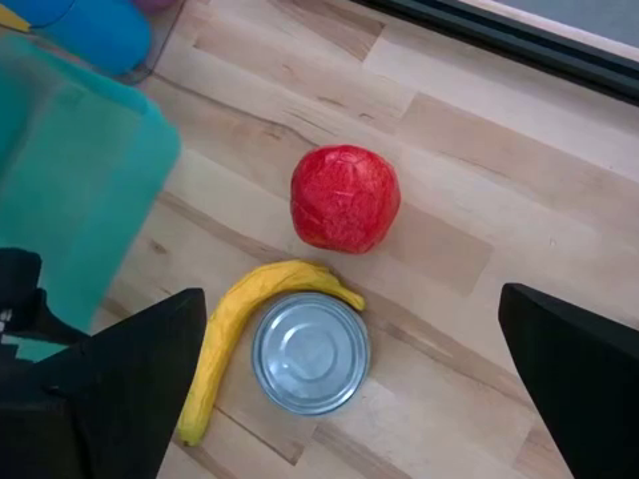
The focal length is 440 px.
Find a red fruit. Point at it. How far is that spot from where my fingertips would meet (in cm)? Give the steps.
Where the fingertips would meet: pixel (363, 313), depth ≈ 10.9 cm
Red fruit: pixel (346, 197), depth ≈ 27.7 cm
Ahead = object depth - fingertip depth = 27.7 - 10.9 = 16.8 cm
Right of the fingertips ≈ 0.6 cm
Down from the fingertips ≈ -4.5 cm
Total distance = √(ahead² + right² + down²) = √(16.8² + 0.6² + (-4.5)²) = 17.4 cm
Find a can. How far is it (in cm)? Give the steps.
Position in the image: (312, 338)
Edges: (284, 406), (337, 299)
Apparent span = √((337 - 284)² + (406 - 299)²) = 119 px
Real span ≈ 8.4 cm
Distance = focal length × real span / apparent span = 440 × 8.4 / 119 = 31.1 cm
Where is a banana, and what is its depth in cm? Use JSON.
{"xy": [296, 274], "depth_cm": 32.3}
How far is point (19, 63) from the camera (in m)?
0.405
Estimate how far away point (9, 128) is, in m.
0.429
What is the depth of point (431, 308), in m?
0.324
